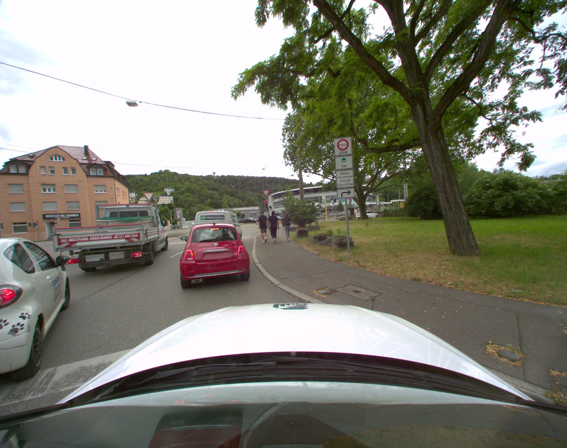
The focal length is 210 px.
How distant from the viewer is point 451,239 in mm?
5876

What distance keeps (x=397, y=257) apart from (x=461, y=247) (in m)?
1.58

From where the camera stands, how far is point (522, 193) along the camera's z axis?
15.9 m

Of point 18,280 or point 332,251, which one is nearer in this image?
point 18,280

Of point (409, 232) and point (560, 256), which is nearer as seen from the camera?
point (560, 256)

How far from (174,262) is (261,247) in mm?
3799

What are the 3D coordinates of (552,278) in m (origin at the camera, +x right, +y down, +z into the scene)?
(4.70, 0.97, 3.76)

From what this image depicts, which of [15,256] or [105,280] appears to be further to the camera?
[105,280]

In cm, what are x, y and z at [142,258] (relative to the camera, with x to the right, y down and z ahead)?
(-465, 112, 683)

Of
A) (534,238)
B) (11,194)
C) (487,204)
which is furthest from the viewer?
(11,194)

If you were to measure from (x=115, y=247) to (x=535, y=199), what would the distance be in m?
25.4

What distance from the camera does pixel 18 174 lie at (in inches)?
1447

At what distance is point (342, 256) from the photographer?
22.6 feet

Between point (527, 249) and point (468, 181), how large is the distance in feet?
159

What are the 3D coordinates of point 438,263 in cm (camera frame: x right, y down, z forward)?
(371, 100, 520)

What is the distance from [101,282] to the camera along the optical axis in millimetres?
6044

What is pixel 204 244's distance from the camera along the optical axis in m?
4.98

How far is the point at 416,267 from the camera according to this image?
516 centimetres

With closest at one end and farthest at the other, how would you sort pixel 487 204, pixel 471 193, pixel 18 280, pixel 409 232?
1. pixel 18 280
2. pixel 409 232
3. pixel 487 204
4. pixel 471 193

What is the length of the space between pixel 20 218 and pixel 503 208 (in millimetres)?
66844

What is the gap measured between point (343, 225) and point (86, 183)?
4931 cm

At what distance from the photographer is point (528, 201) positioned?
1921 cm

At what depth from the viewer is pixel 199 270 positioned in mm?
4709
